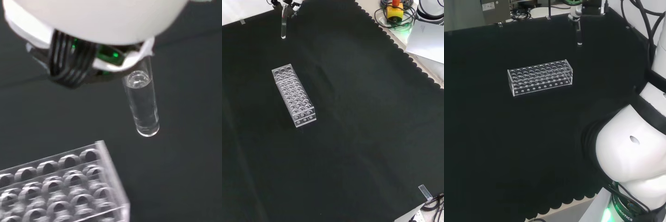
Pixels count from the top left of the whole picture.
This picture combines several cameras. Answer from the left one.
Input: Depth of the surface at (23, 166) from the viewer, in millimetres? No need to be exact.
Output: 430 mm
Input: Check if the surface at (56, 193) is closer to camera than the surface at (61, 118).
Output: yes
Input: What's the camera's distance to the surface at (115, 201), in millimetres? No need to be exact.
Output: 395 mm
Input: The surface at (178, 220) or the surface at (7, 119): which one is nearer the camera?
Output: the surface at (178, 220)
